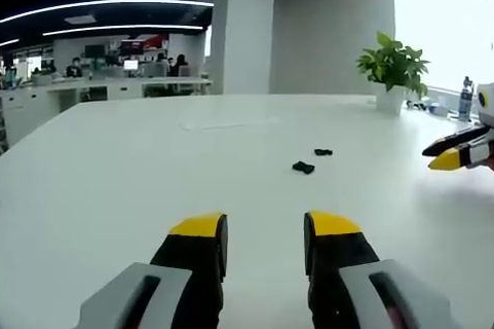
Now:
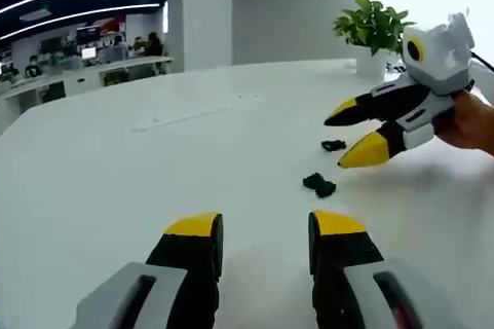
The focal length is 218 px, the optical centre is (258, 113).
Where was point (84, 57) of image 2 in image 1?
[126, 68]
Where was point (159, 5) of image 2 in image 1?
[202, 28]
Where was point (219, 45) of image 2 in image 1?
[257, 73]
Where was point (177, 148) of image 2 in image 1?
[213, 143]
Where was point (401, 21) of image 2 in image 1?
[415, 59]
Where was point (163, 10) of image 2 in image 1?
[206, 34]
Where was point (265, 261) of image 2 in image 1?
[255, 198]
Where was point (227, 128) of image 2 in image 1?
[251, 135]
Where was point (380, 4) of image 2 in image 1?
[399, 44]
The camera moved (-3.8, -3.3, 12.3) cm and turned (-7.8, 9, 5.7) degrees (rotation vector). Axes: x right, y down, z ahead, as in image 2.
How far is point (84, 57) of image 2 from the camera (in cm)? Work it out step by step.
Same point in image 1: (126, 68)
Lens distortion: too large to triangulate
Depth ≈ 342.7 cm
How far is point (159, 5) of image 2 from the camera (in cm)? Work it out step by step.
Same point in image 1: (202, 28)
Lens distortion: too large to triangulate
Depth ≈ 498.5 cm
